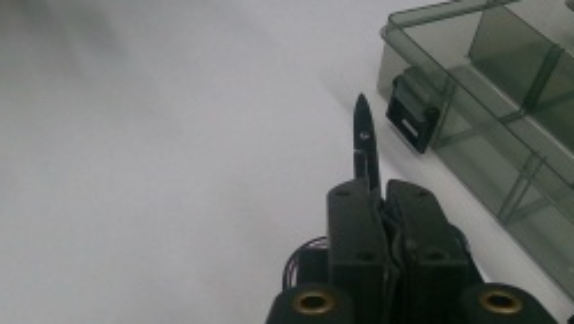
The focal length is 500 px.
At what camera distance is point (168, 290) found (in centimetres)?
17.7

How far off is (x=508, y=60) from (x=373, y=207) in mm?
190

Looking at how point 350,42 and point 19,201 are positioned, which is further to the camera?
point 350,42

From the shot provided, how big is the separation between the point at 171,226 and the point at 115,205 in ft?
0.080

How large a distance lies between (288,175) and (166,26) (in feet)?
0.417

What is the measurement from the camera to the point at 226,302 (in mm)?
174

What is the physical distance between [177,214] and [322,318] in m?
0.142

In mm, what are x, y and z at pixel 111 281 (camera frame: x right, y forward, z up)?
(-61, 179, -42)

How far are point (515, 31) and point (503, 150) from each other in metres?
0.086

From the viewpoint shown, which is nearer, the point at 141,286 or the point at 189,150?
the point at 141,286

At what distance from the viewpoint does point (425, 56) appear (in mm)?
206

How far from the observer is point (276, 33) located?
289 mm

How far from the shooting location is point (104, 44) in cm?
27.2

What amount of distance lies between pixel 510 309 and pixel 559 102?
0.637ft

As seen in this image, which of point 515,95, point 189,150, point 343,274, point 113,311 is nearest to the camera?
point 343,274

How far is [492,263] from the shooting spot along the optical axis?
18.8cm

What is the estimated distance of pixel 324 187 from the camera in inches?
8.34

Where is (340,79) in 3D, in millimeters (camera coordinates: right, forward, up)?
(29, 263, 43)

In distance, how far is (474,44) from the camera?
26.5 cm

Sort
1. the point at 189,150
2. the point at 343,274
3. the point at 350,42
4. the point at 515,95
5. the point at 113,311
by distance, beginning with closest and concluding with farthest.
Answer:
the point at 343,274, the point at 113,311, the point at 189,150, the point at 515,95, the point at 350,42

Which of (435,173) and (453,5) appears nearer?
(435,173)

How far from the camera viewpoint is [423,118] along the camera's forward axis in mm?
208

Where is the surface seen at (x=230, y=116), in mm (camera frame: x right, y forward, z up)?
(-26, 240, 21)
